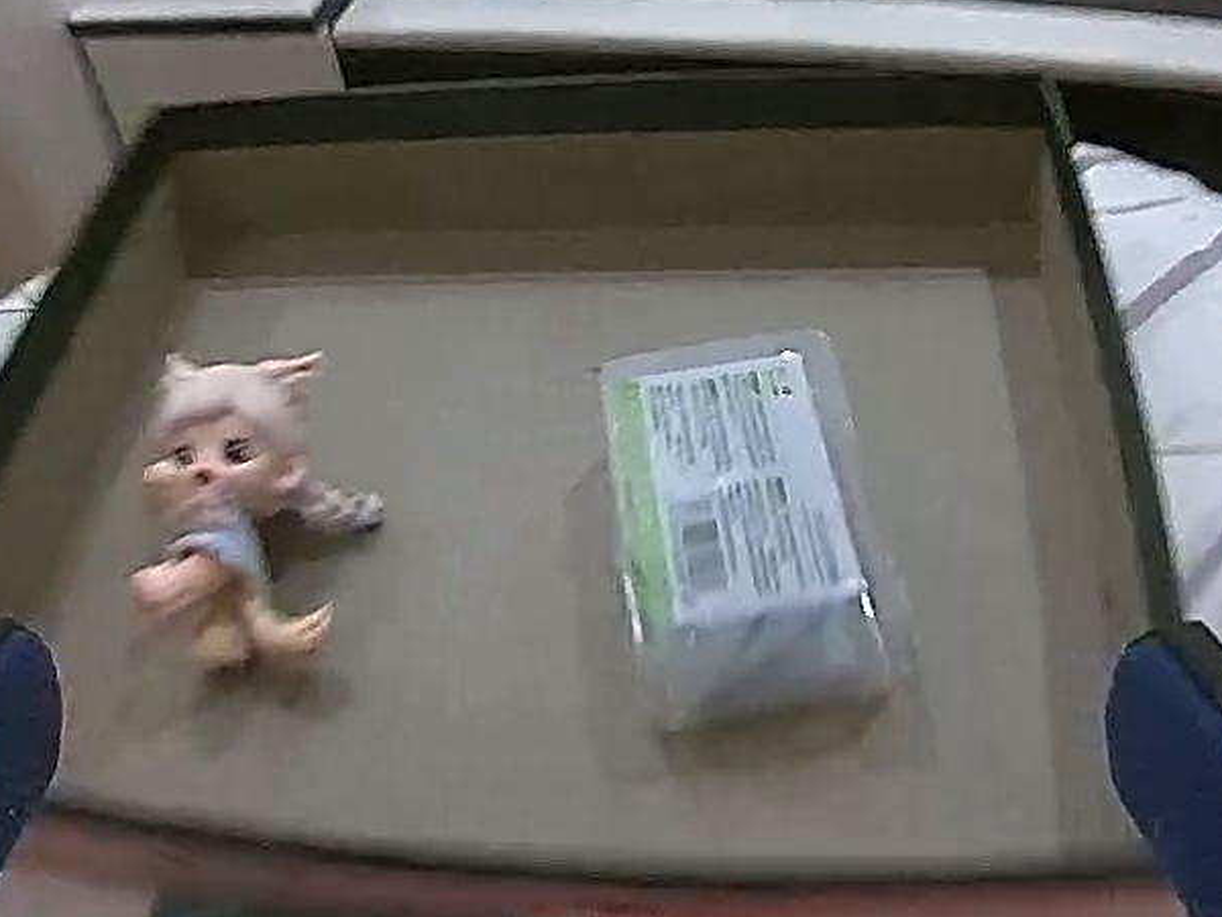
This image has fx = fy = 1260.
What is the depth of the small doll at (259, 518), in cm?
31.4
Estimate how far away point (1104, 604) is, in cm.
26.0
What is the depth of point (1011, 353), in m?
0.33
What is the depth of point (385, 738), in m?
0.27
